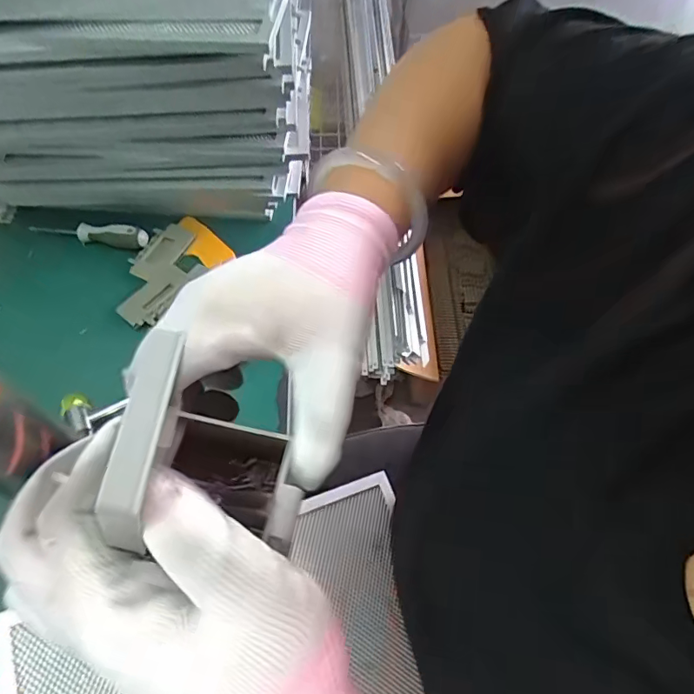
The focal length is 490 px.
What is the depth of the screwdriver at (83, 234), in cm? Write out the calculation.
Opposite edges: (30, 227), (148, 242)
True size across the view ≈ 14.8 cm
Size in the image = √((148 − 30)² + (242 − 227)²) = 119 px
Depth = focal length × true size / size in the image = 490 × 14.8 / 119 = 60.9 cm
